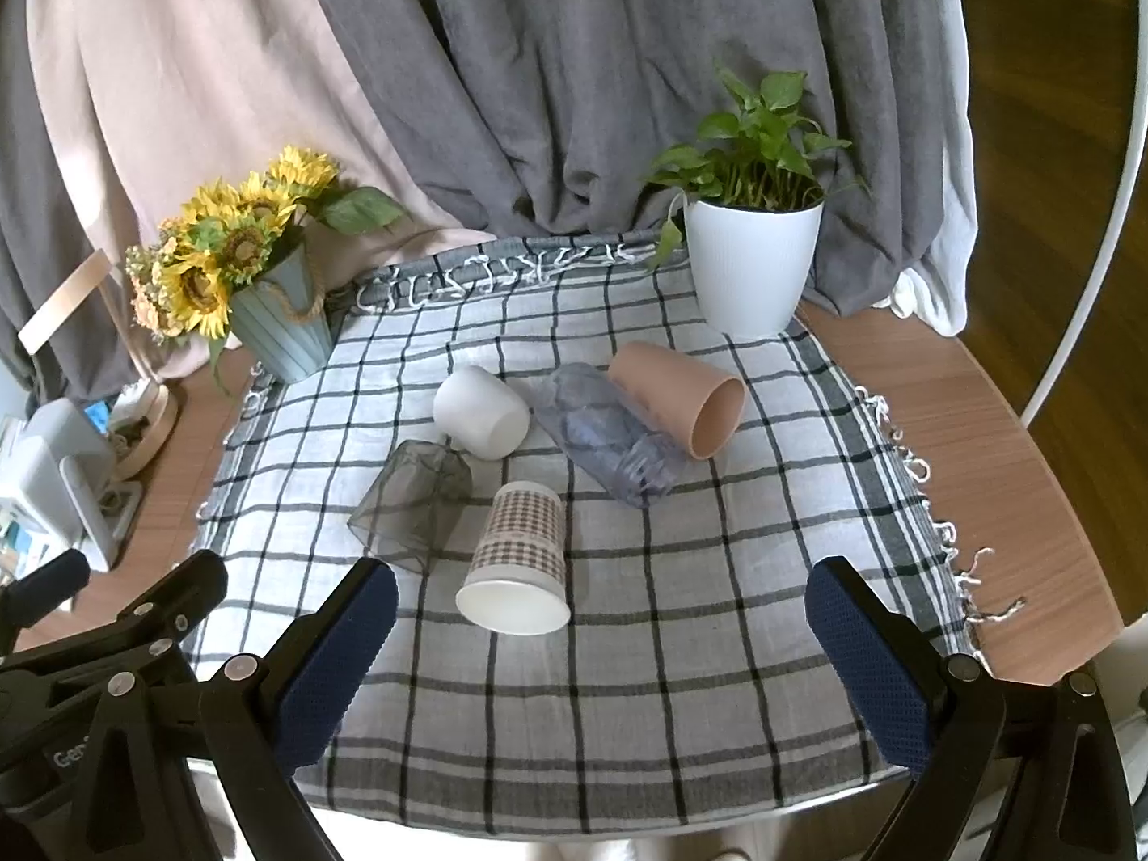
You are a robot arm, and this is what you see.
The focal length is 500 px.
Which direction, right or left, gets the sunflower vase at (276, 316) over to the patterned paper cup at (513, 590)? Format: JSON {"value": "right"}
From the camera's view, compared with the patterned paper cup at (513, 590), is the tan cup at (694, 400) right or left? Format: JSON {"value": "right"}
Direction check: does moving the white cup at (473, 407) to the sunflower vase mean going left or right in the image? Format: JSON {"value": "left"}
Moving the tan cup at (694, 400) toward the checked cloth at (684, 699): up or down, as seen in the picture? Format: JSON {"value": "down"}
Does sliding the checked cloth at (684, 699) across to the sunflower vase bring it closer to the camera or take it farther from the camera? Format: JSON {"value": "farther"}
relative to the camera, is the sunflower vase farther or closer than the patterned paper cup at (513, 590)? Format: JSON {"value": "farther"}
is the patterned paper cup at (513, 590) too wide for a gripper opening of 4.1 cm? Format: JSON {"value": true}
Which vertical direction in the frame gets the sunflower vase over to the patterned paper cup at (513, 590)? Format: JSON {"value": "down"}
